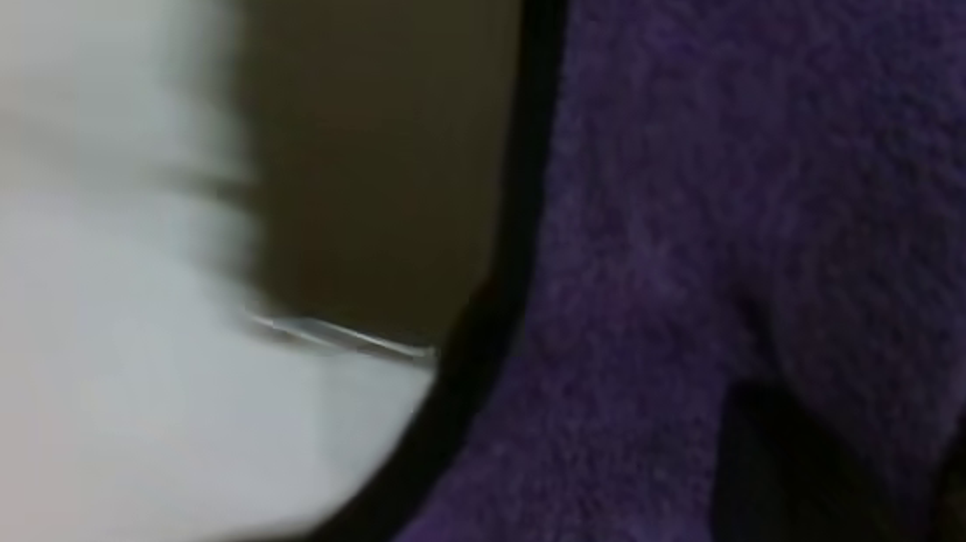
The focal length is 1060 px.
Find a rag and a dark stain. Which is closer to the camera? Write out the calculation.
Rag: at (730, 177), depth ≈ 12.7 cm
Dark stain: at (371, 74), depth ≈ 15.1 cm
Comparison: 12.7 < 15.1
Closer: rag
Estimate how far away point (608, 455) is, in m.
0.141
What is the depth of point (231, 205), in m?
0.157
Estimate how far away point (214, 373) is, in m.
0.163
